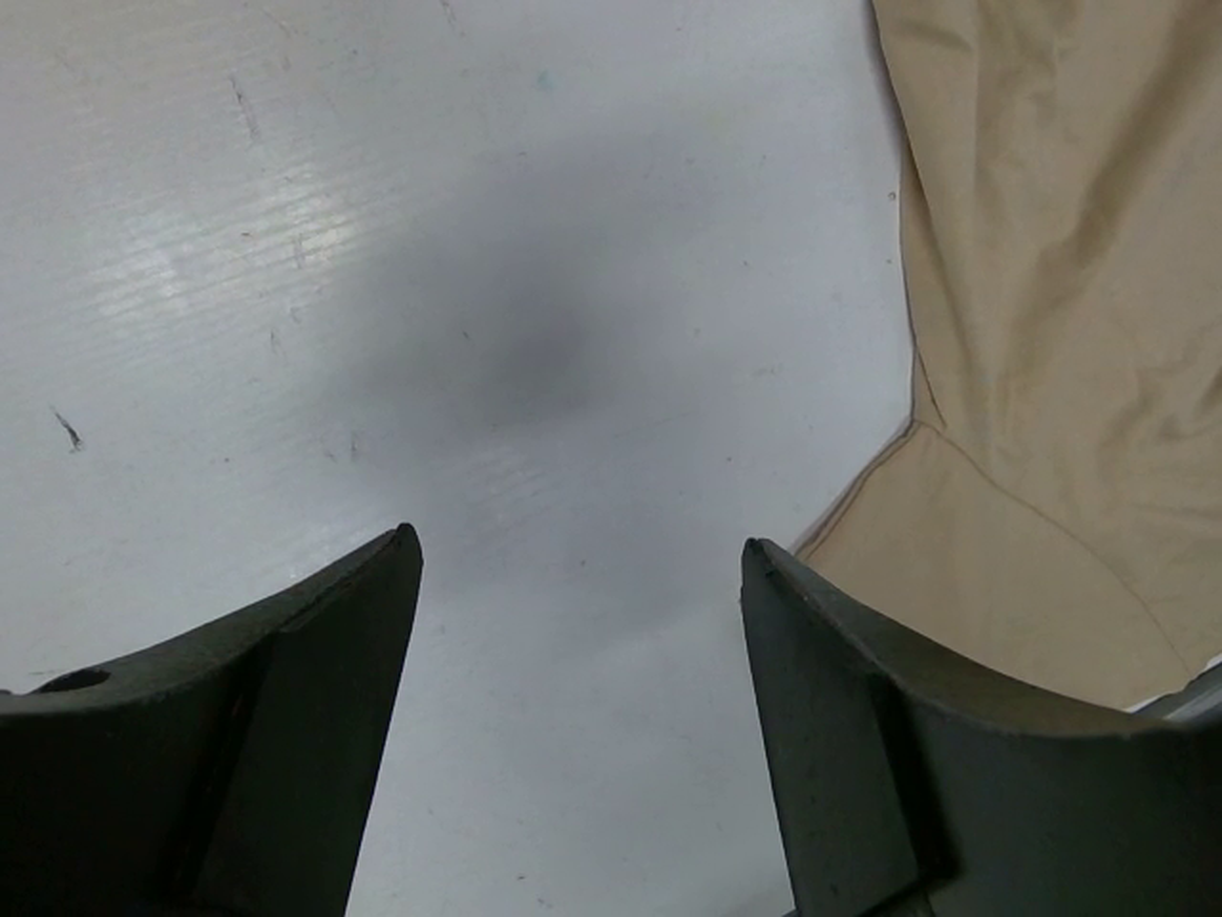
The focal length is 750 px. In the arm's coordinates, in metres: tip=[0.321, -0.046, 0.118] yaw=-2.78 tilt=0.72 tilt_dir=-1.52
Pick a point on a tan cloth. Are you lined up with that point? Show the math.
Tan cloth: at (1037, 526)
Going straight down, the gripper lands at: (509, 453)
Gap right in the picture ~ 0.227 m
Gap up in the picture ~ -0.041 m
Picture right, in the arm's axes = (cos(yaw), sin(yaw)) = (cos(-2.78), sin(-2.78)) = (-0.935, -0.354)
Picture up, in the arm's axes = (-sin(yaw), cos(yaw)) = (0.354, -0.935)
Move = gap right * picture right + gap up * picture up = 0.227 * (-0.935, -0.354) + (-0.041) * (0.354, -0.935) = (-0.227, -0.042) m
New position = tip + move = (0.321, -0.046) + (-0.227, -0.042) = (0.094, -0.088) m
Distance to move = sqrt((-0.227)**2 + (-0.042)**2) = 0.231 m
Lined up (within 0.02 m)? 0.231 >= 0.02, so no
